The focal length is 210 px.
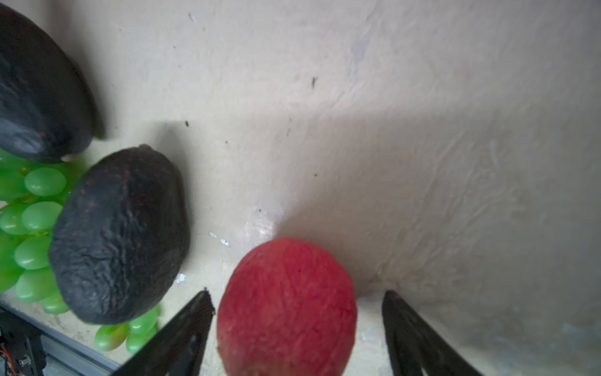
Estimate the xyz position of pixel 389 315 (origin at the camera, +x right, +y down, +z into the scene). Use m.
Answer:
(0.034, 0.045, 0.078)

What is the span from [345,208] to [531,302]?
79mm

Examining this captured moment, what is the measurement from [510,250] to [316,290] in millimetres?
77

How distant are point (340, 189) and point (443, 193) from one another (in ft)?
0.136

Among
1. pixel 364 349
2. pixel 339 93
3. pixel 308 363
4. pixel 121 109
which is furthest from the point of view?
pixel 121 109

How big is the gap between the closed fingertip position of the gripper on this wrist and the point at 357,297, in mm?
34

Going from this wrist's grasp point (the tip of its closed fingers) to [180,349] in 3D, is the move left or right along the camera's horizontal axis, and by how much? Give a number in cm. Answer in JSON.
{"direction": "left", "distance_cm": 3.6}

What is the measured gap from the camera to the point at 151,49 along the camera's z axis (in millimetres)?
118

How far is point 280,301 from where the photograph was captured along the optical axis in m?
0.074

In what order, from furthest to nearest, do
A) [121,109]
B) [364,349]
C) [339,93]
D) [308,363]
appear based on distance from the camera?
[121,109], [364,349], [339,93], [308,363]

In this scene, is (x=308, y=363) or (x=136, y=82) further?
(x=136, y=82)

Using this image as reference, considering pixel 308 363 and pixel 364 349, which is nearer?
pixel 308 363

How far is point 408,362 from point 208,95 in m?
0.134

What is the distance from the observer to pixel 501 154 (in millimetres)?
77

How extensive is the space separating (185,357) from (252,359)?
0.82 inches

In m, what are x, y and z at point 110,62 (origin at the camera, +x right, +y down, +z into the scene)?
(-0.116, -0.071, 0.131)

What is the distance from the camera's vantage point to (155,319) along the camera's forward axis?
6.33 inches

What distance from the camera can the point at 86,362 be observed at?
228 mm

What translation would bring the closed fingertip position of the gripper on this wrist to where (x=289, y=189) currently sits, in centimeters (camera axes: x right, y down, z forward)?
(-0.3, -4.9, 1.3)

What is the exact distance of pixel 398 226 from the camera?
9.4 cm

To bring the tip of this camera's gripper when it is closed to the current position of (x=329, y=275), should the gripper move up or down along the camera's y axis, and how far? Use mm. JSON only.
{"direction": "up", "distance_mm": 17}

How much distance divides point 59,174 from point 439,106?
225 mm

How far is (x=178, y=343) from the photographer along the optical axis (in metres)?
0.066

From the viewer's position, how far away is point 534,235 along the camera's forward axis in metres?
0.079

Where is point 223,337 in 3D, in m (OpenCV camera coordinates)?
(-0.027, 0.052, 0.078)

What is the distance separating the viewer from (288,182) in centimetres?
10.7

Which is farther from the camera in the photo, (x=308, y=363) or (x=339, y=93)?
(x=339, y=93)
